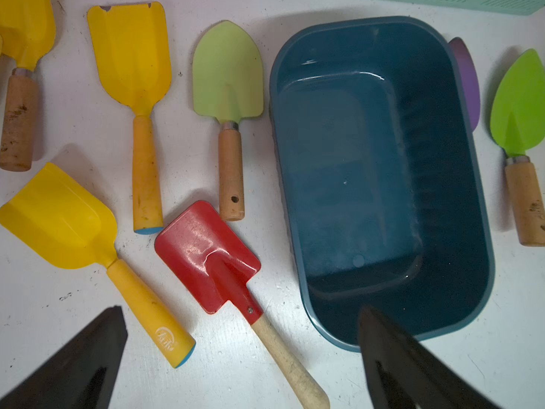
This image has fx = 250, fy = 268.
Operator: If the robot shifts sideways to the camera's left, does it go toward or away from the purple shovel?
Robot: away from
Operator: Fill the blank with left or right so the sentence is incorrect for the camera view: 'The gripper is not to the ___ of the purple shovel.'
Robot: left
